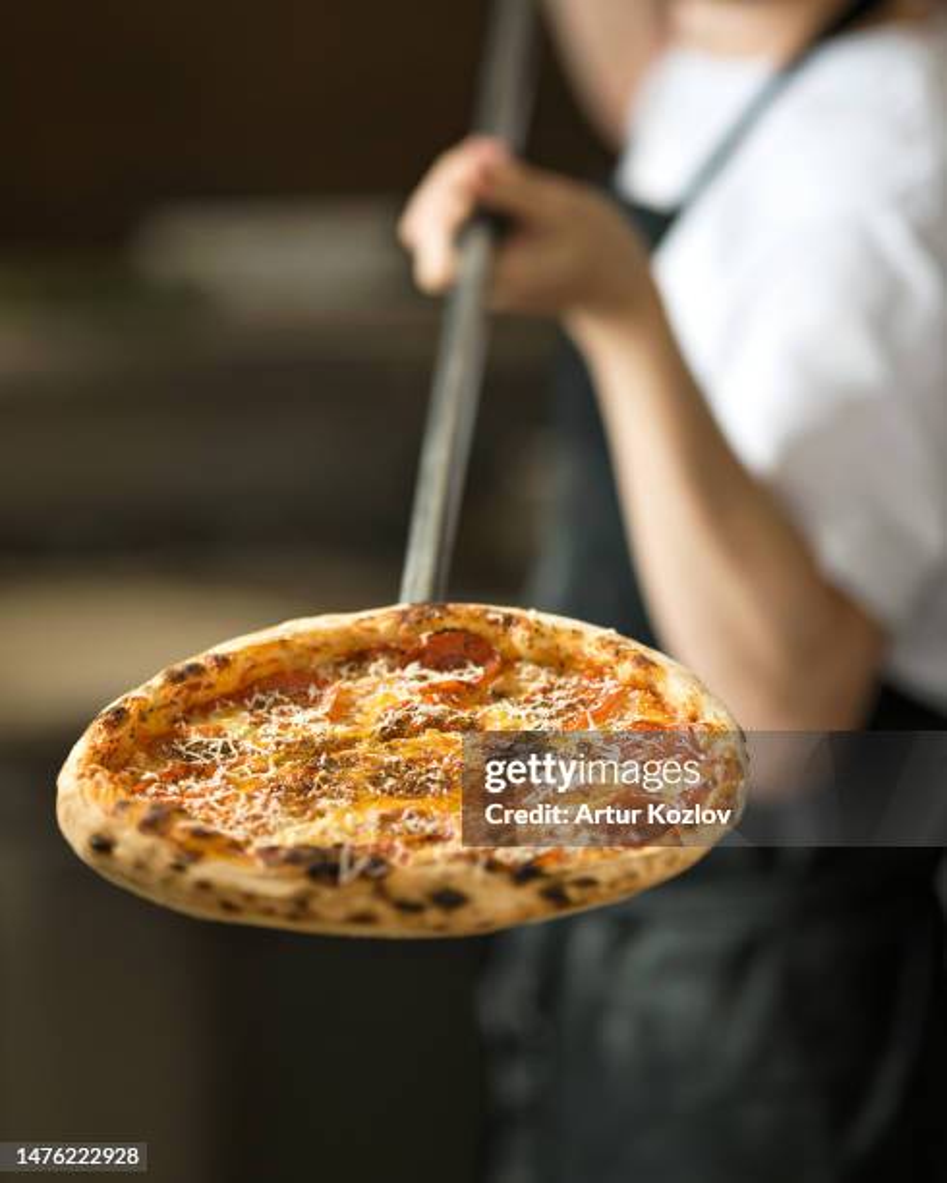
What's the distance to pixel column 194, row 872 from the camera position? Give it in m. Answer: 1.20 m.
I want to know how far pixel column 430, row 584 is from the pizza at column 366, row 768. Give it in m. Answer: roughly 0.10 m
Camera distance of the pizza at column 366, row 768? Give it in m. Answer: Estimated at 1.25 m.
